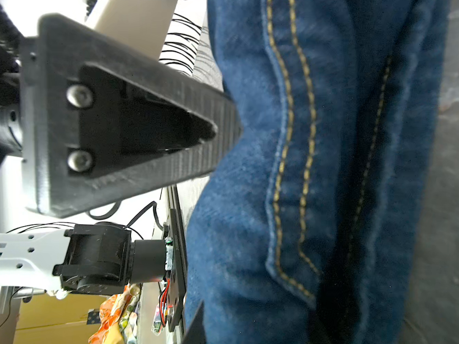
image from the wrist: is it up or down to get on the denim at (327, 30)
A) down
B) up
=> B) up
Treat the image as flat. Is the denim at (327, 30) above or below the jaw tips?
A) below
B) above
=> B) above
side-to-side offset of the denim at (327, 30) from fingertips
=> 1.8 cm to the right
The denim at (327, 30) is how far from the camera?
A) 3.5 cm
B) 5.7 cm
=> B) 5.7 cm
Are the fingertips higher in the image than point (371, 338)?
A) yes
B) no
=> A) yes
